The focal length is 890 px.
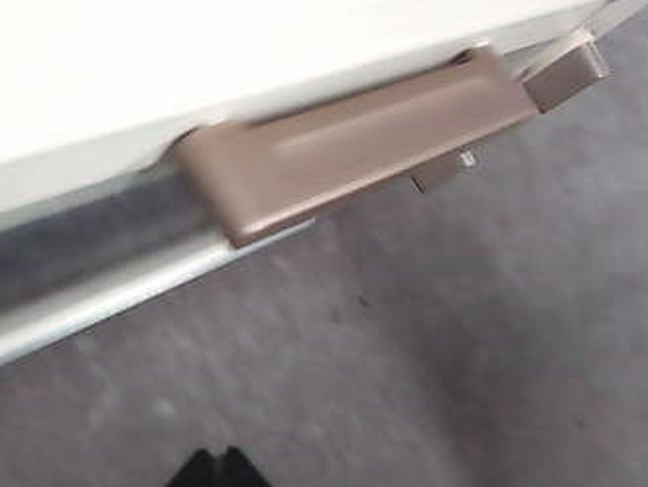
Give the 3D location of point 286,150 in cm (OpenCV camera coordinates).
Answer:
(-0.9, -2.2, 21.0)

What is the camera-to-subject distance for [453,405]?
50.0 centimetres

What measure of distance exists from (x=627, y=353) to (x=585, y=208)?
0.12 m

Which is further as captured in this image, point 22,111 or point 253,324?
point 253,324

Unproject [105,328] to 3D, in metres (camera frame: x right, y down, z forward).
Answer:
(-0.096, 0.037, 0.384)

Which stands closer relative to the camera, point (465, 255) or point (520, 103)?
point (520, 103)

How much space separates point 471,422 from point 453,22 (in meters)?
0.30

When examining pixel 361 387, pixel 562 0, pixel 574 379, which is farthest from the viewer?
pixel 574 379

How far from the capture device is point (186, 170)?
19.5 centimetres

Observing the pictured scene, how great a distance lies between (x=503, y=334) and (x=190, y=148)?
393 millimetres

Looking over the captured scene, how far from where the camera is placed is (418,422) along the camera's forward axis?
0.48 m

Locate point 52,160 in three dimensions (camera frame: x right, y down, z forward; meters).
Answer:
(-0.050, -0.015, 0.162)

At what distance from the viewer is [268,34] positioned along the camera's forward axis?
20.1cm

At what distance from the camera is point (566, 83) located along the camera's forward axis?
0.40 m

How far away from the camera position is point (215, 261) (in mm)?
414

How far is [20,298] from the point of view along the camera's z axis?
28.9 cm

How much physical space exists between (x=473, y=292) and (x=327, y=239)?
0.360 ft

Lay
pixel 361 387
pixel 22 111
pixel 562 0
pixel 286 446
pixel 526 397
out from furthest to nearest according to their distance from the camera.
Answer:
pixel 526 397, pixel 361 387, pixel 286 446, pixel 562 0, pixel 22 111

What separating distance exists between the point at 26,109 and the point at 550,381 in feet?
1.52

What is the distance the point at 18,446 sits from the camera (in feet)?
1.10

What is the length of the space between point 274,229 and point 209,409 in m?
0.22

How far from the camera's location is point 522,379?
0.55 m

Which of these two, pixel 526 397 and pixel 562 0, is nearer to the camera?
pixel 562 0
